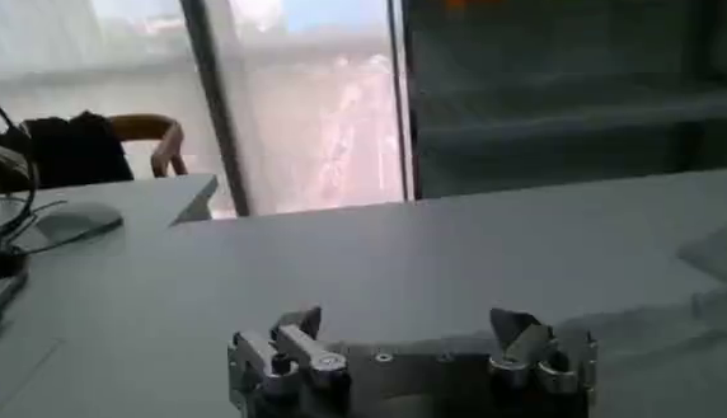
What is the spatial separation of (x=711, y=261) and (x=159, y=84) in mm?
1747

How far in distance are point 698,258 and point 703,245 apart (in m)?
0.026

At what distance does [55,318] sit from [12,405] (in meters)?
0.107

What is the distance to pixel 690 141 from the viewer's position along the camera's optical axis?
1.325 metres

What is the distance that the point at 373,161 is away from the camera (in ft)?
5.518

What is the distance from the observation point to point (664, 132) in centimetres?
135.2

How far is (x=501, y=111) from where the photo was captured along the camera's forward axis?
1107 mm

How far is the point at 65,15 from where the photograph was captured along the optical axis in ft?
5.029

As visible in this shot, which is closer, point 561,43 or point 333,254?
point 333,254

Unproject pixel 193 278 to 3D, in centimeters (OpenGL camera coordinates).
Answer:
(-17.3, -7.1, -43.4)

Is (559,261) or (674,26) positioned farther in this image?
(674,26)

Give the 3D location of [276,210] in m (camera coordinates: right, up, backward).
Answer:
(-0.370, -0.006, -1.814)

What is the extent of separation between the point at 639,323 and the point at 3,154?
1.643 m

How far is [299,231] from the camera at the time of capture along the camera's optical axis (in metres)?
0.498

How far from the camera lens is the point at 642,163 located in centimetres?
140.5

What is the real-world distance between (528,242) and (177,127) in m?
1.258

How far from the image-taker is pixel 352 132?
5.374ft

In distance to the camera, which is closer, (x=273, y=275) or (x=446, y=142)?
(x=273, y=275)

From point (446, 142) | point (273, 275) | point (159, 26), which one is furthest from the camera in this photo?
point (159, 26)

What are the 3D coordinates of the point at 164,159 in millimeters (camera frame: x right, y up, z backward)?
(-560, 139, -1205)

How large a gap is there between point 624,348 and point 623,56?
52.52 inches

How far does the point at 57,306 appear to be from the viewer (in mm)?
418

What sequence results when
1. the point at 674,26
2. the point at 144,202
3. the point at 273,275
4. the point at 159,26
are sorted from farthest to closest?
the point at 159,26
the point at 674,26
the point at 144,202
the point at 273,275
